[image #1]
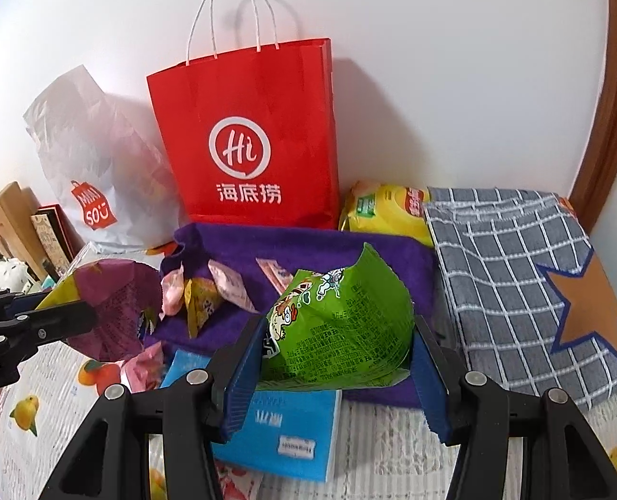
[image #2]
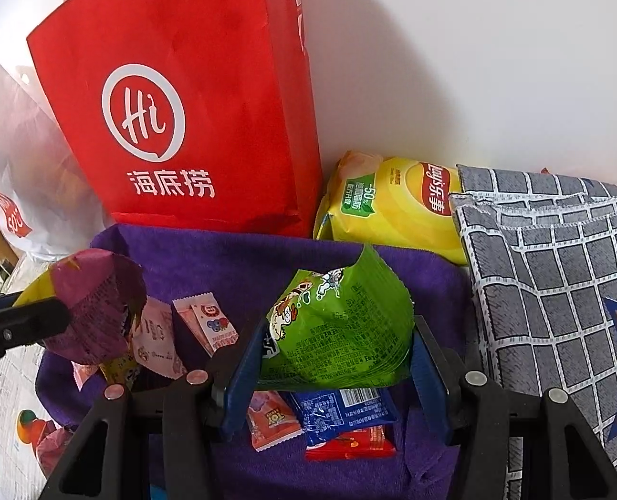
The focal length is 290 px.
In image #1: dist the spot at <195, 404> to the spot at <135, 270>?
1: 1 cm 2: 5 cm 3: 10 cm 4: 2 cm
3
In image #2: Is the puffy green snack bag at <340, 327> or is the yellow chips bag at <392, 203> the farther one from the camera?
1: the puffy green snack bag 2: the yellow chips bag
2
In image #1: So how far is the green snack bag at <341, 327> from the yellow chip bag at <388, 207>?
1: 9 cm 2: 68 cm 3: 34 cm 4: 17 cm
3
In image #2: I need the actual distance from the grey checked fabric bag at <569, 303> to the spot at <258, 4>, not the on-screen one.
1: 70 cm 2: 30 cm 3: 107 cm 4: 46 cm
2
